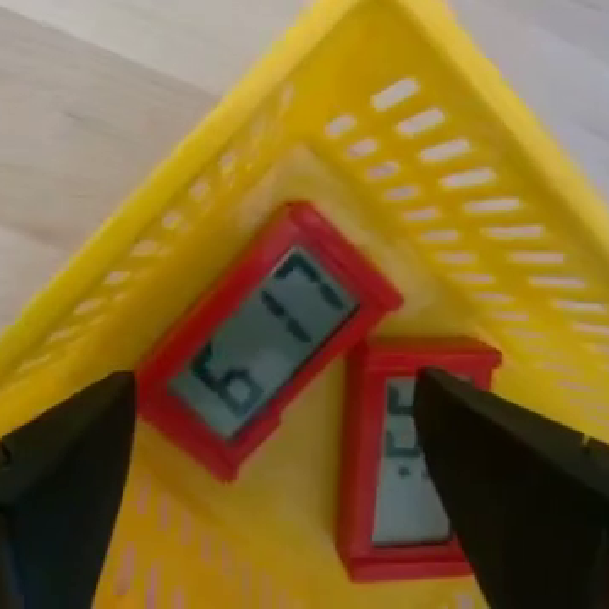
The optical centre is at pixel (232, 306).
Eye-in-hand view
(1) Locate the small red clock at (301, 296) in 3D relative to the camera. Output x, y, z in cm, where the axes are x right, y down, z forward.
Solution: (1.7, -0.1, 12.8)
